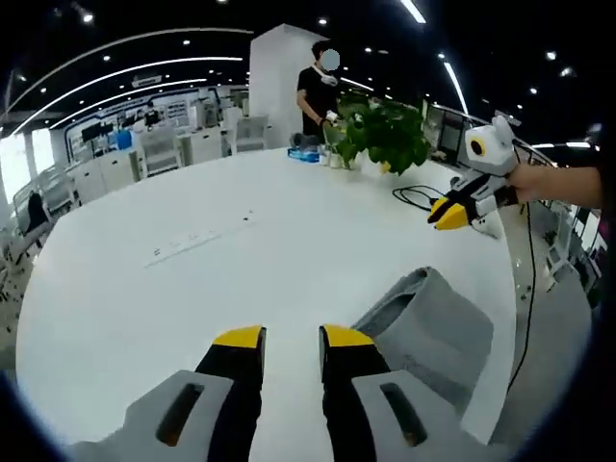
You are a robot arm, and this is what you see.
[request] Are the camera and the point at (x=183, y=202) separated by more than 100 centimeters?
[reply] No
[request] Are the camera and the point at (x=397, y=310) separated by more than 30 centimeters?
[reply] No
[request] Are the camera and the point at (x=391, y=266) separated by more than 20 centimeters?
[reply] Yes
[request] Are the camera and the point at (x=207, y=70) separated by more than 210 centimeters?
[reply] Yes
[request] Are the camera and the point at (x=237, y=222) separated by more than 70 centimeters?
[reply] No
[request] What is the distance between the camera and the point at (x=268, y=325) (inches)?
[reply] 9.0 inches
